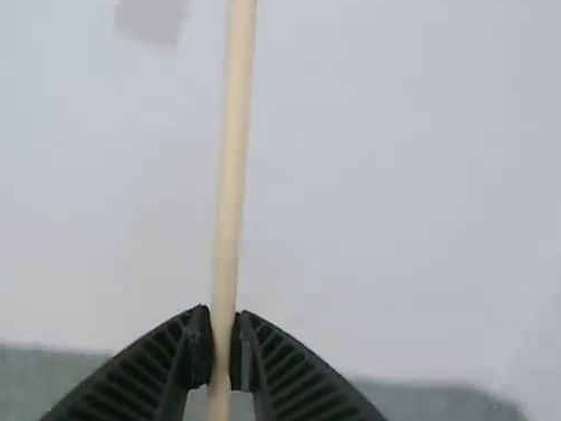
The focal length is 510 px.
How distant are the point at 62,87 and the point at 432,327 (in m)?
0.491

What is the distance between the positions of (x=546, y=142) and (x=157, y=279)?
433 millimetres

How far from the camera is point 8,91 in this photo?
1.455 ft

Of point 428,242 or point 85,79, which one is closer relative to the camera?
point 85,79

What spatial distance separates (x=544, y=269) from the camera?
619 mm

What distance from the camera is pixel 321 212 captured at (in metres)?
0.539

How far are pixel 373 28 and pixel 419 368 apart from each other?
1.372 ft

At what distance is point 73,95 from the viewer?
45.6 cm

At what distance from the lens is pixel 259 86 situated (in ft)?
1.566

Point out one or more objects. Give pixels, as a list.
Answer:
- single wooden chopstick (234, 120)

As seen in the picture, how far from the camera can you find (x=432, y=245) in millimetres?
578

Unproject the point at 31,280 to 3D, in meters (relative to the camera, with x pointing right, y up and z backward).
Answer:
(-0.257, -0.072, -0.515)

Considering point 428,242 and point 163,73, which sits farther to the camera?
point 428,242

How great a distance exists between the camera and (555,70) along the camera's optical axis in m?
0.509

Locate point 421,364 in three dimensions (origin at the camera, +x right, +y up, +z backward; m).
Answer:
(0.179, -0.195, -0.651)

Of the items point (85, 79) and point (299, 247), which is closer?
point (85, 79)

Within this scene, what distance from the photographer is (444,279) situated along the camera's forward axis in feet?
1.973

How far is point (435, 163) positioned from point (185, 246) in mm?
274
